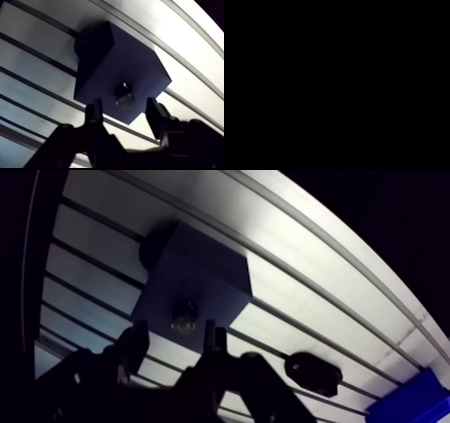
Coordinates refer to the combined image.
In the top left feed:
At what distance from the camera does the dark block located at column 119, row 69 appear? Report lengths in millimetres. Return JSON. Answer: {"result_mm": 189}
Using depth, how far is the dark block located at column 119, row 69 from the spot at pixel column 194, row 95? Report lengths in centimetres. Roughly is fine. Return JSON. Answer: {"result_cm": 18}
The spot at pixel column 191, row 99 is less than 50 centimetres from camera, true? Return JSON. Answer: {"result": true}
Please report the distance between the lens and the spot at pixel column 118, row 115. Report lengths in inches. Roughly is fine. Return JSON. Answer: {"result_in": 9}
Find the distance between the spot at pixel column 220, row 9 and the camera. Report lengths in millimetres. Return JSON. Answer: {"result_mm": 229}
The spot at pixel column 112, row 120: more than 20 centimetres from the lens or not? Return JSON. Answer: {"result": true}
